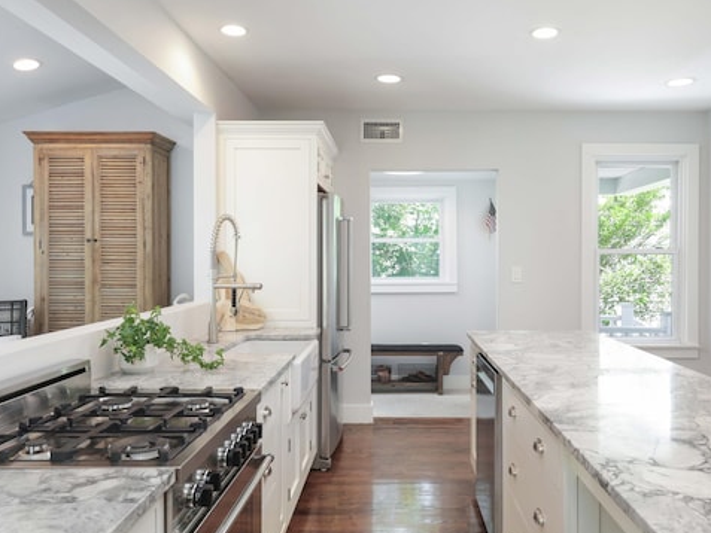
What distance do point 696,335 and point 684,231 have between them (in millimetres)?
870

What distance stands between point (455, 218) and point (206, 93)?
3.50 metres

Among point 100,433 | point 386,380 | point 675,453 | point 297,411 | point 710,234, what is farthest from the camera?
point 386,380

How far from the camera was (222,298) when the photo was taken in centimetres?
355

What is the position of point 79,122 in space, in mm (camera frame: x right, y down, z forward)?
(-2108, -1105, 4522)

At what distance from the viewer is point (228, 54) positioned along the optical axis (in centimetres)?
341

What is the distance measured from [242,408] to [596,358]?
1.56m

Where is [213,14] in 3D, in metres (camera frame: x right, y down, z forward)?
(-0.69, -1.24, 2.84)

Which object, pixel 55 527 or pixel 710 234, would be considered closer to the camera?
pixel 55 527

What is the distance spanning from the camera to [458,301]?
6.23 metres

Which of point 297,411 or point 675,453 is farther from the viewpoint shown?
point 297,411

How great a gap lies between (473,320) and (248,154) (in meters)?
3.53

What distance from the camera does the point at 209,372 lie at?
2.23 meters

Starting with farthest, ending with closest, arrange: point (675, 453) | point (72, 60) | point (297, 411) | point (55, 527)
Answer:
point (72, 60)
point (297, 411)
point (675, 453)
point (55, 527)

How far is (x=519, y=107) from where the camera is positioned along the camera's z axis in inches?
176

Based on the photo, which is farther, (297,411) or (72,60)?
(72,60)

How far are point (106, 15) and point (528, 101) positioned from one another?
311 cm

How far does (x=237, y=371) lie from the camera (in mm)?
2247

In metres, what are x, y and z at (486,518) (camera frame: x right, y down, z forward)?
(0.61, 1.17, 2.59)

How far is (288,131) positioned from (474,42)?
1238 millimetres

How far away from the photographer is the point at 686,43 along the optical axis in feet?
10.1

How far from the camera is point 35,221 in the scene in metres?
4.16

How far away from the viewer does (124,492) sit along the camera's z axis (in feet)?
3.57
